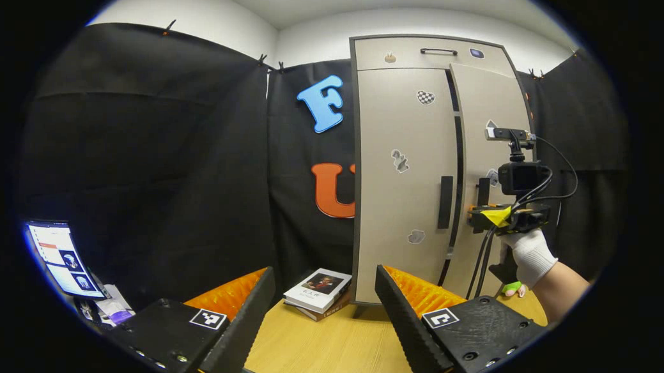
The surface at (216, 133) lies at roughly seventy-four centimetres from the camera.
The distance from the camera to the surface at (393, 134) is forty-eight centimetres.
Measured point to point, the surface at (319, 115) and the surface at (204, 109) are fifty-five centimetres apart.
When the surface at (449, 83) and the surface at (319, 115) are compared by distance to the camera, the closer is the surface at (449, 83).
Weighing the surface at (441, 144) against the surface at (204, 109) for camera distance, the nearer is the surface at (441, 144).
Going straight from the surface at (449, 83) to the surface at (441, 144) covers twenty centimetres.
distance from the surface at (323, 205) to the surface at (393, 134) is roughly sixty-one centimetres
